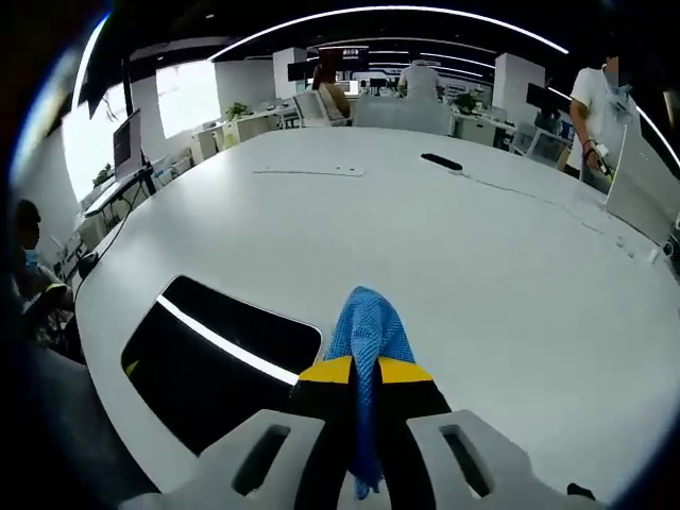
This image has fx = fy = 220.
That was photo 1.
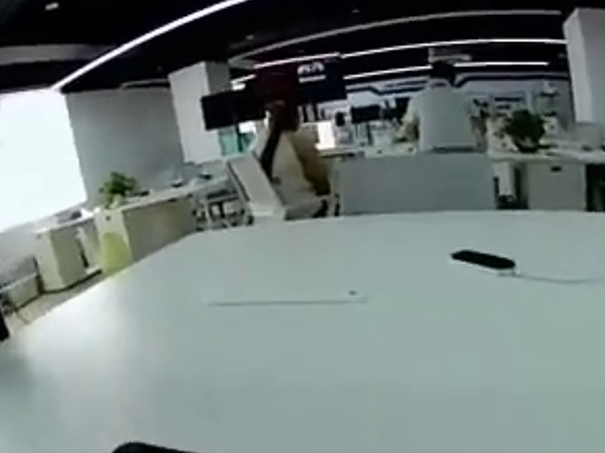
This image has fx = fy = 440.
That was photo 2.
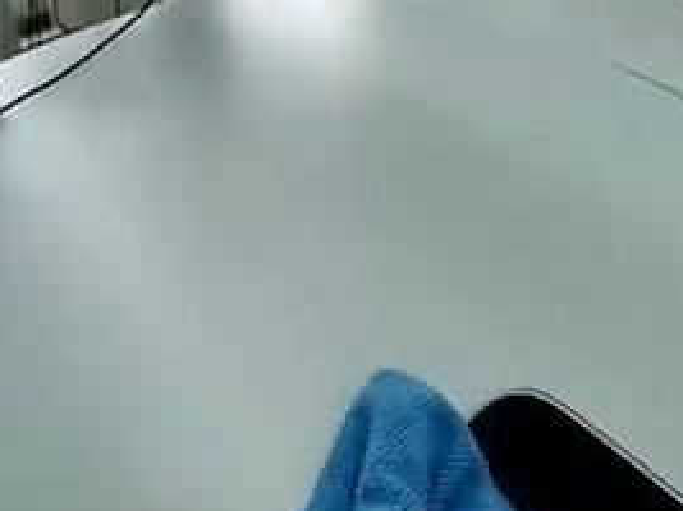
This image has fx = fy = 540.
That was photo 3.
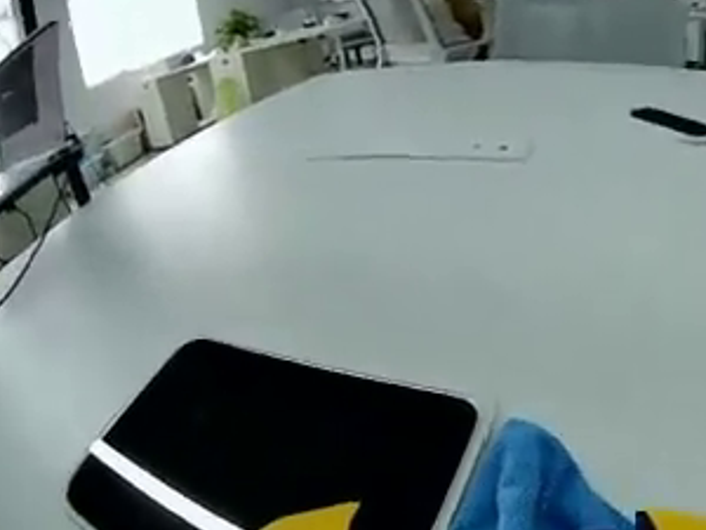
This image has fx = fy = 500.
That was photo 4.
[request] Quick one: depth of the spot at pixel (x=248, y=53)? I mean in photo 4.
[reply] 3906 millimetres
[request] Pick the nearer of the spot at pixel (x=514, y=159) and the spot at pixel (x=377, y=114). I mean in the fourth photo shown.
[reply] the spot at pixel (x=514, y=159)
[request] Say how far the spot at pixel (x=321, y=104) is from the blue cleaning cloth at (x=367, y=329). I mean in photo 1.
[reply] 2175 millimetres
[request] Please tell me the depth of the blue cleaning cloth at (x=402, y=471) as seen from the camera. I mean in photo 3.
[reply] 115 millimetres
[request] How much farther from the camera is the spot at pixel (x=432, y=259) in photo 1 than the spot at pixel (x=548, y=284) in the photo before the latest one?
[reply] 46 millimetres
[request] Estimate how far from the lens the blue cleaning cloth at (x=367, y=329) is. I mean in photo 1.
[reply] 120 millimetres
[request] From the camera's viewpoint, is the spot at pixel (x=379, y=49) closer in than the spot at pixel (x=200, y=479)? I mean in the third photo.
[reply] no
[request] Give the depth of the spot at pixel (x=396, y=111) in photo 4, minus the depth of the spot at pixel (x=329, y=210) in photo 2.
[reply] -1643 millimetres
